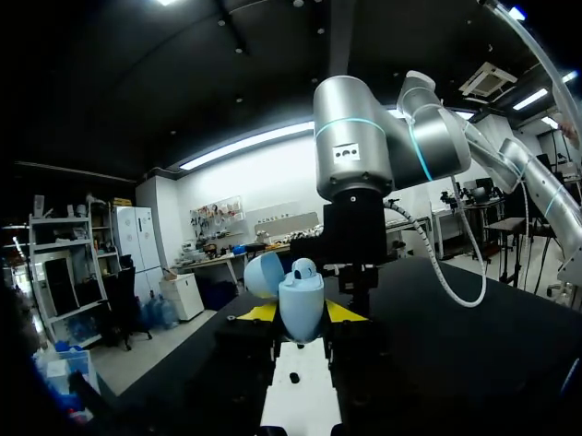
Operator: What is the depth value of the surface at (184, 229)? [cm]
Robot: 355.5 cm
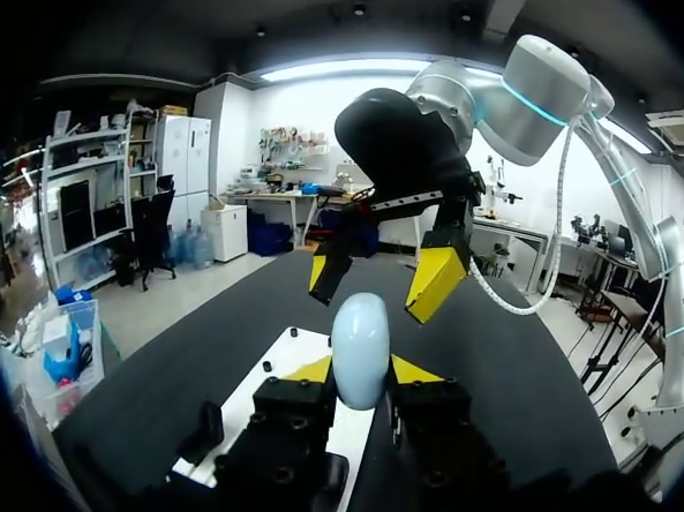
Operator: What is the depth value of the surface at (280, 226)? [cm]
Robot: 301.3 cm
